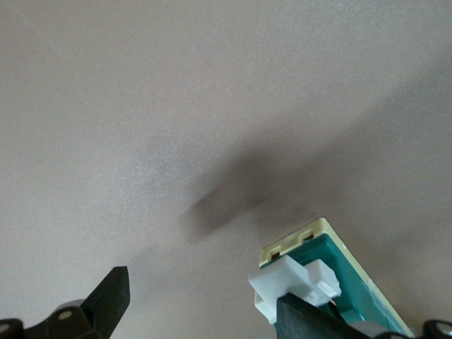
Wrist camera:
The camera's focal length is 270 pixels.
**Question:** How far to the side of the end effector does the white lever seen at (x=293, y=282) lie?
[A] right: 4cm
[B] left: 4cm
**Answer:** A

